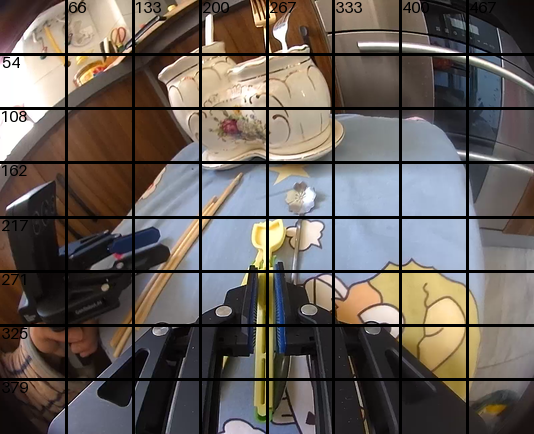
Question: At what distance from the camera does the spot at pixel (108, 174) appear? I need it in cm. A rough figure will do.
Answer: 39 centimeters.

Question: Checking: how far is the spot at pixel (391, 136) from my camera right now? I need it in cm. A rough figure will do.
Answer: 19 centimeters.

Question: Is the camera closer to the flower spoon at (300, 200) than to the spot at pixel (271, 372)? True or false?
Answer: False.

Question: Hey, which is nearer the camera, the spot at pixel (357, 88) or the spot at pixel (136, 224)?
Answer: The spot at pixel (136, 224).

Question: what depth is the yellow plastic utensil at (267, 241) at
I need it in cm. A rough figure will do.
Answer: 15 centimeters.

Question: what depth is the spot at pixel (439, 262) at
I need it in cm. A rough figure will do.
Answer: 10 centimeters.

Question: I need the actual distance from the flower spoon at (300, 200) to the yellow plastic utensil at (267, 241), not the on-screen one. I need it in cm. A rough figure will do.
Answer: 5 centimeters.

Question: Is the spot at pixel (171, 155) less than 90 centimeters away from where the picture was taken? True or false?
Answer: True.

